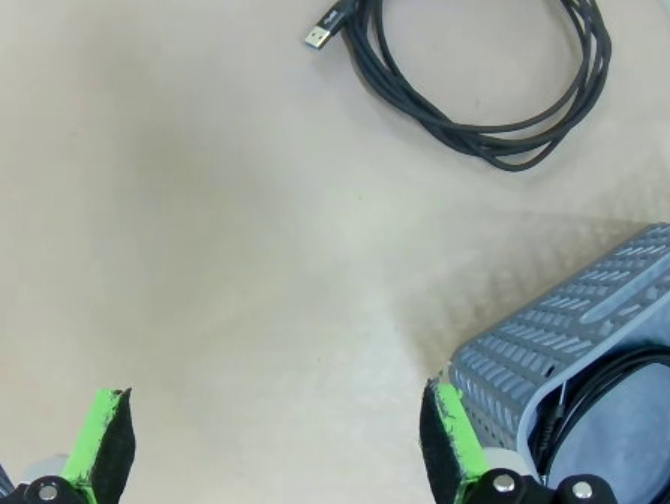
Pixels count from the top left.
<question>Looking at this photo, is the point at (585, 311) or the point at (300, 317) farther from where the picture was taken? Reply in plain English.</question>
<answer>Of the point at (585, 311) and the point at (300, 317), the one farther from the camera is the point at (300, 317).</answer>
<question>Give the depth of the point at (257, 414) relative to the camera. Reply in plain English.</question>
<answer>The point at (257, 414) appears at a camera distance of 31.9 cm.</answer>
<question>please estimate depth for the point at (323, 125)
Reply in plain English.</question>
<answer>The camera depth at the point at (323, 125) is 31.7 cm.</answer>
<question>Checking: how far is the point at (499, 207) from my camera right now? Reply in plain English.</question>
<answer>The camera sees the point at (499, 207) at a depth of 33.3 cm.</answer>
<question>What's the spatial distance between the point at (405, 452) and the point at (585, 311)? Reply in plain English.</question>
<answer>A straight line from the point at (405, 452) to the point at (585, 311) would be 14.6 cm long.</answer>
